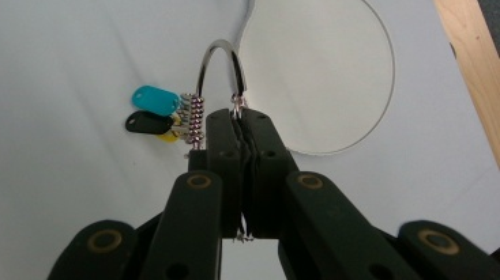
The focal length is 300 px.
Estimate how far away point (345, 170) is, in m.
0.305
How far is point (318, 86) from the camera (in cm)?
28.5
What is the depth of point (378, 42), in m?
0.299
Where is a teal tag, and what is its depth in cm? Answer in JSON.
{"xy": [155, 99], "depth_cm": 25.8}
